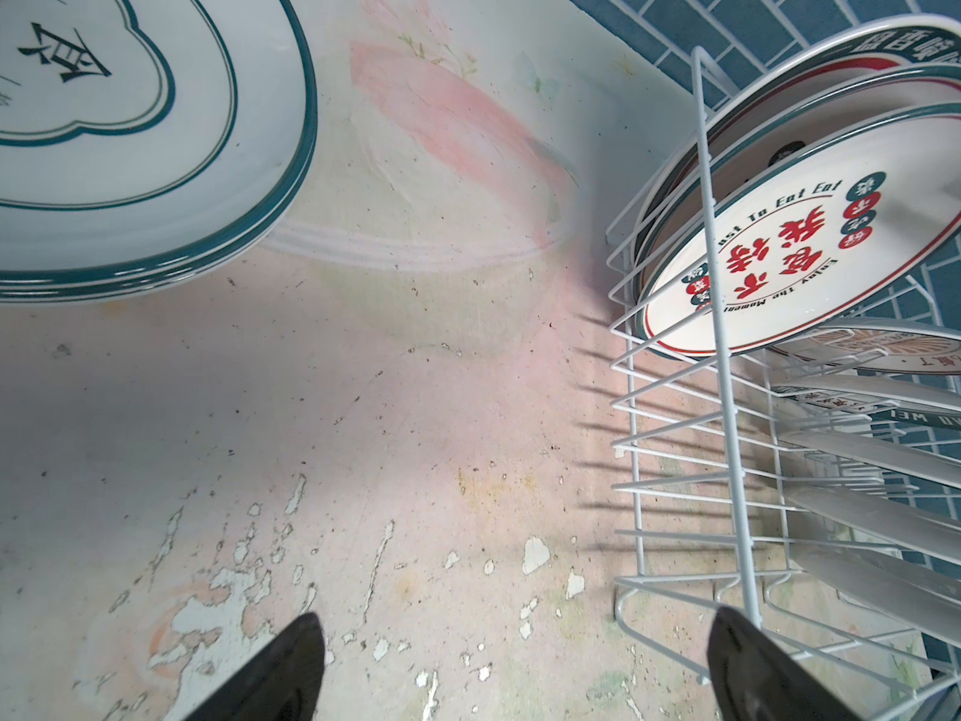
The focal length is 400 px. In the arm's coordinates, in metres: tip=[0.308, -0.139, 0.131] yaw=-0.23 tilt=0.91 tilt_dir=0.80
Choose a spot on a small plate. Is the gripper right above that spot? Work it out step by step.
Small plate: pixel (843, 216)
Going straight down, the gripper lands at: (364, 573)
Offset right in the image ≈ 0.216 m
Offset up in the image ≈ 0.181 m
Image right, in the arm's axes = (cos(yaw), sin(yaw)) = (cos(-0.23), sin(-0.23)) = (0.974, -0.228)
Image up, in the arm's axes = (-sin(yaw), cos(yaw)) = (0.228, 0.974)
Move = offset right × image right + offset up × image up = 0.216 × (0.974, -0.228) + 0.181 × (0.228, 0.974) = (0.252, 0.127) m
New position = tip + move = (0.308, -0.139) + (0.252, 0.127) = (0.560, -0.012) m
Distance to move = √(0.252² + 0.127²) = 0.282 m
Lined up (within 0.02 m)? 0.282 ≥ 0.02, so no
